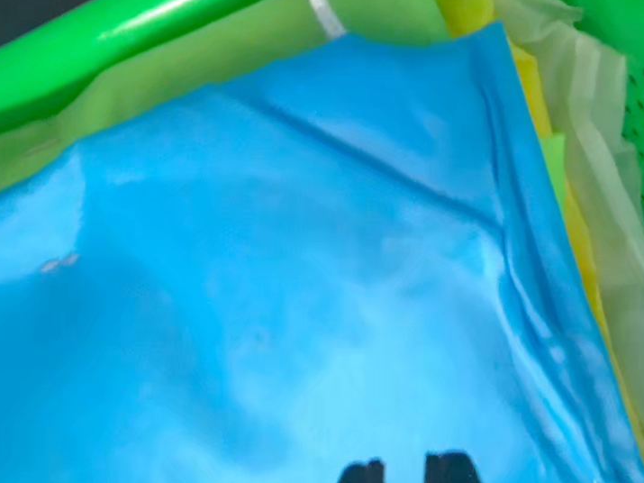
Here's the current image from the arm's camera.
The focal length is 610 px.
point [100, 346] depth value:
15 cm
the blue raincoat at [139, 397] depth (from camera):
15 cm
estimated depth of point [575, 23]:
15 cm
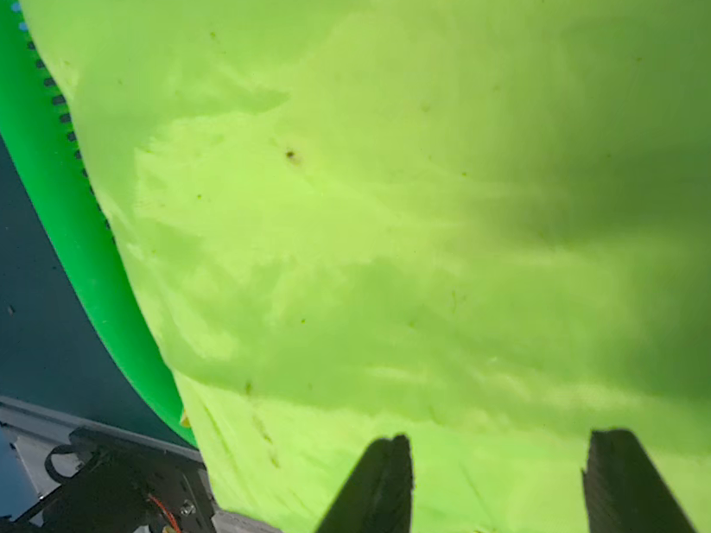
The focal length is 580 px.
the lime folded raincoat at [554, 61] depth value:
9 cm
point [377, 142] depth (from camera):
11 cm
estimated depth of point [163, 457]:
56 cm
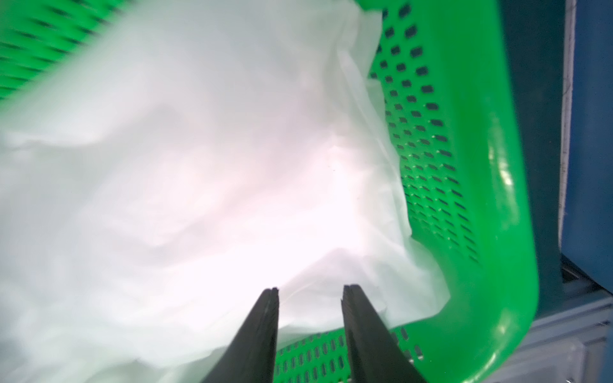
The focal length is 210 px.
the raincoat at [198, 166] depth value:
14 cm
the basket at [490, 198] depth (from camera):
10 cm
estimated depth of point [322, 156]:
14 cm
